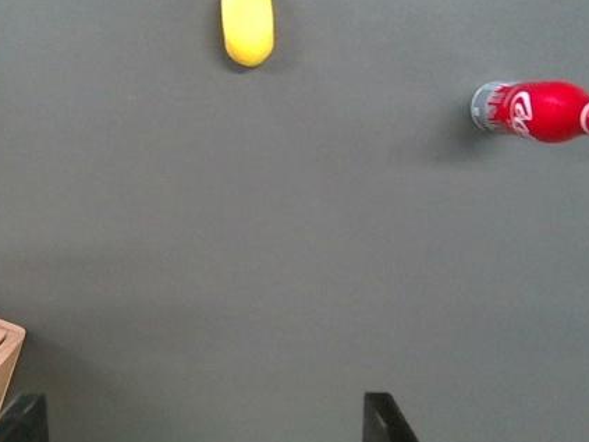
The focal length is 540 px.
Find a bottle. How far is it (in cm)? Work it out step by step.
Pixel: (553, 112)
Edges: (554, 81), (554, 141)
Size in the image = 141 - 81 = 60 px
Physical size: about 5.0 cm
Distance = focal length * physical size / size in the image = 540 * 5.0 / 60 = 45.0 cm
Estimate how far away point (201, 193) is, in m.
0.56
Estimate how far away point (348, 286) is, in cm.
58.8
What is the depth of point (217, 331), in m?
0.60
